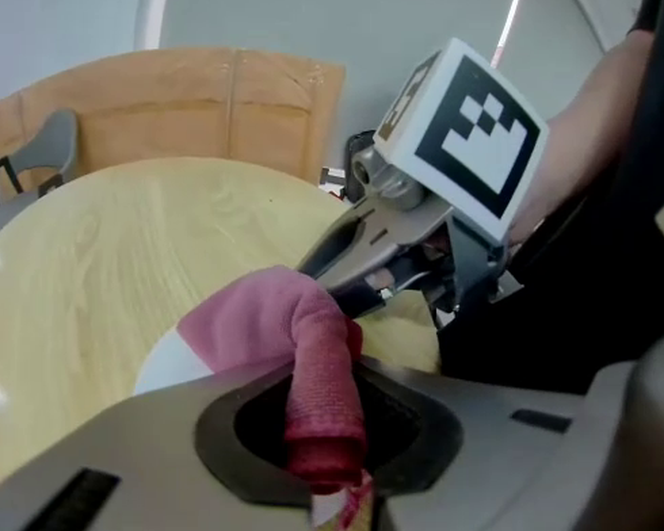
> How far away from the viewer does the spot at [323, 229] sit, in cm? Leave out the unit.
28.0
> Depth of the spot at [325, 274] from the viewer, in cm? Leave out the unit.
13.2
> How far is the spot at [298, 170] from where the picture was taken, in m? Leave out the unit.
0.842
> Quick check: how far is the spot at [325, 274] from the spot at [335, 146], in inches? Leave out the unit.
44.1
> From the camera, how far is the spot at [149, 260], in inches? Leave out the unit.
6.2
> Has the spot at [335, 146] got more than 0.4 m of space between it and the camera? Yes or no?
yes
